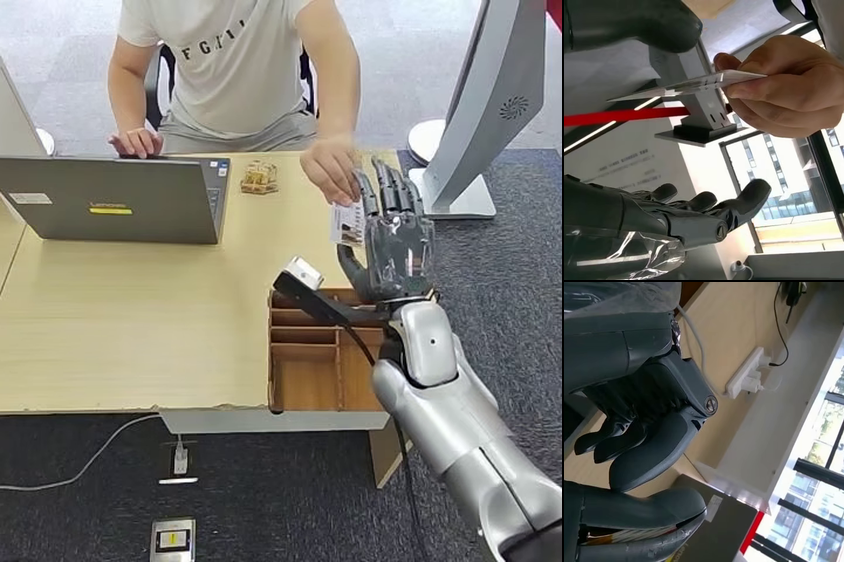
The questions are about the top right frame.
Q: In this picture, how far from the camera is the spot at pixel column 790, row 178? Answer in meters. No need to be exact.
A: Looks like 4.09 m.
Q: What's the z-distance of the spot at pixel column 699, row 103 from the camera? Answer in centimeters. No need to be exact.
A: Around 133 cm.
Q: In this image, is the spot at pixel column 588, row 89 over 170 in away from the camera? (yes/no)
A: No
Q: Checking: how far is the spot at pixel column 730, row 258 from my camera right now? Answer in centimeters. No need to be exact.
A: 356 cm or so.
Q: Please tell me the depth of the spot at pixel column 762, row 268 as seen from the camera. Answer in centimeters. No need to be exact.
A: Depth: 384 cm.
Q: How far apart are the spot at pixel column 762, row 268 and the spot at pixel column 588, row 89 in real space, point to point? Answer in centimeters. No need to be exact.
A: Straight line: 356 cm.
